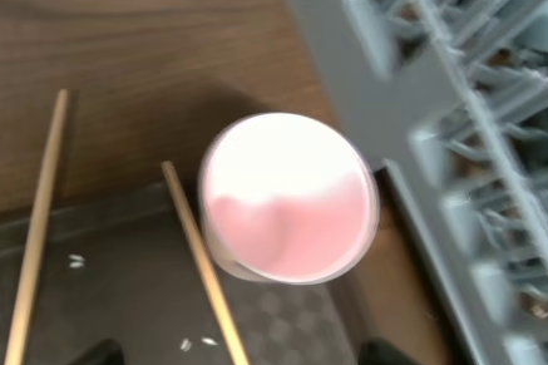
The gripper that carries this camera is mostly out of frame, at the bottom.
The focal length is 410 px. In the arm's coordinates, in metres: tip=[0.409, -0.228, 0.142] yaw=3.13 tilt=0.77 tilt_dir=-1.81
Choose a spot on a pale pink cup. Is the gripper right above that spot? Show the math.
Pale pink cup: pixel (286, 183)
Going straight down, the gripper lands at: (187, 344)
Error right in the picture ≈ 0.046 m
Error up in the picture ≈ 0.086 m
Picture right, in the arm's axes = (cos(yaw), sin(yaw)) = (cos(3.13), sin(3.13)) = (-1.000, 0.012)
Picture up, in the arm's axes = (-sin(yaw), cos(yaw)) = (-0.012, -1.000)
Move = error right × picture right + error up × picture up = 0.046 × (-1.000, 0.012) + 0.086 × (-0.012, -1.000) = (-0.047, -0.085) m
Goal = tip + move = (0.409, -0.228) + (-0.047, -0.085) = (0.362, -0.313) m
Distance to move = √((-0.047)² + (-0.085)²) = 0.097 m
Lined up (within 0.02 m)? 0.097 ≥ 0.02, so no
